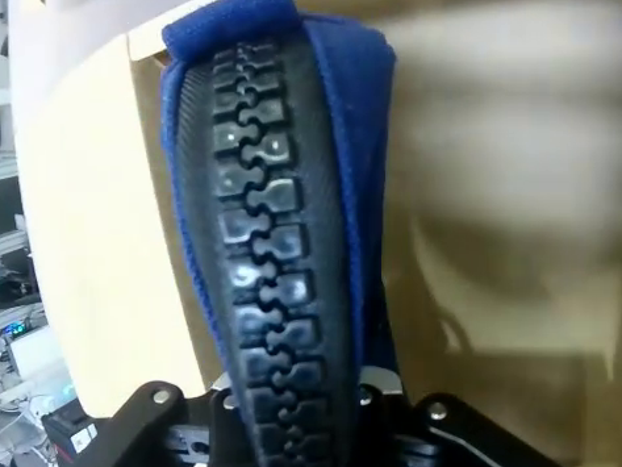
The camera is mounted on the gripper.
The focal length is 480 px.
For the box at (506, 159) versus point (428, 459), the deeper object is the box at (506, 159).
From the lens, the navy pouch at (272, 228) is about 2.9 inches away.
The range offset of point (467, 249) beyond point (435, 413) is 4.0 inches.
